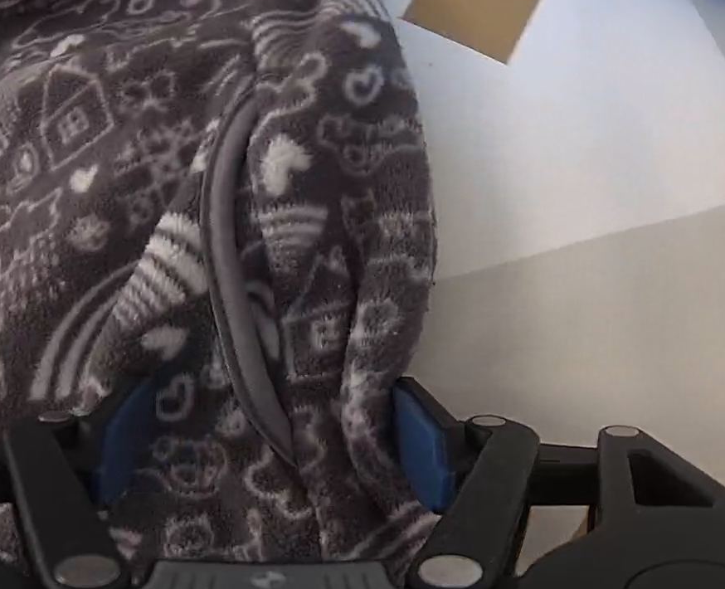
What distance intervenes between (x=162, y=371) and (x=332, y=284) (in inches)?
2.02

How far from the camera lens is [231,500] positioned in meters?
0.159

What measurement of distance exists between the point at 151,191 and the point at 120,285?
31 millimetres

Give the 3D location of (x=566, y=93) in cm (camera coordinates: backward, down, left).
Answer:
(-18.6, -6.3, -6.8)

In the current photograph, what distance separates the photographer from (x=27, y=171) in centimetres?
19.5

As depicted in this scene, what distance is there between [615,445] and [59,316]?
6.16 inches

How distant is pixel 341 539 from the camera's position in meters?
0.132

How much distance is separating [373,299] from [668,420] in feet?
0.307

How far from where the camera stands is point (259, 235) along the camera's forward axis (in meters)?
0.155

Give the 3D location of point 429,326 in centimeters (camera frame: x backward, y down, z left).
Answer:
(-17.0, 0.9, -1.8)

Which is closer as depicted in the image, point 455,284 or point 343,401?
point 343,401

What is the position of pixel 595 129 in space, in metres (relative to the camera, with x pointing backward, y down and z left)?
(-0.182, -0.050, -0.075)

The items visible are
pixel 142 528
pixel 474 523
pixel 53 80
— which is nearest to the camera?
pixel 474 523

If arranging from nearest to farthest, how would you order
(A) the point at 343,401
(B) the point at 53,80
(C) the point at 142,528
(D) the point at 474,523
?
(D) the point at 474,523, (A) the point at 343,401, (C) the point at 142,528, (B) the point at 53,80

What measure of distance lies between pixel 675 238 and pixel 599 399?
0.054m

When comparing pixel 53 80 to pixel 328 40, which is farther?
pixel 53 80

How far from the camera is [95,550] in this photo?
0.196ft

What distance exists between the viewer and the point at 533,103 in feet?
0.611

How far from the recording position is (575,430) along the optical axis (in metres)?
0.160

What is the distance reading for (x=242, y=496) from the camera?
0.158 metres

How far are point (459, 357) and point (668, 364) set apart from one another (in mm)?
62

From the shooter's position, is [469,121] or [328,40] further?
[469,121]

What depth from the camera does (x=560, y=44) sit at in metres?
0.191
